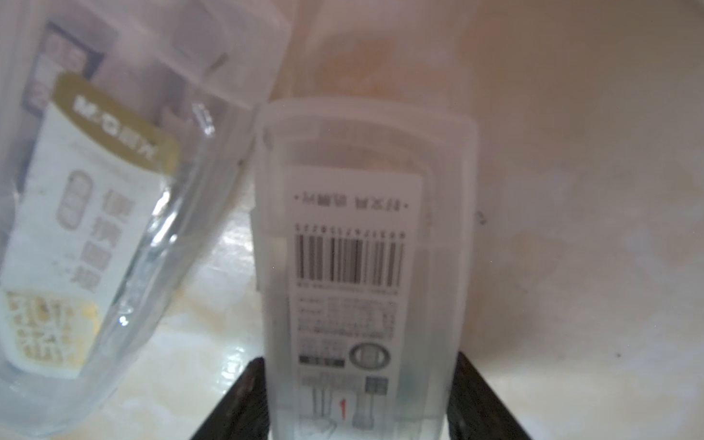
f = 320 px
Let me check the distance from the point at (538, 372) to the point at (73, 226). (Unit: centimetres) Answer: 11.7
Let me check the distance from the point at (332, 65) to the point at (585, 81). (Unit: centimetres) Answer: 5.0
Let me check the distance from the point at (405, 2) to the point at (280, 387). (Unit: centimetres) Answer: 8.1
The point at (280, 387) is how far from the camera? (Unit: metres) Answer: 0.079
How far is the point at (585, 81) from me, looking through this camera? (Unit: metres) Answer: 0.061
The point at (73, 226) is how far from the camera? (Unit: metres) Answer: 0.063
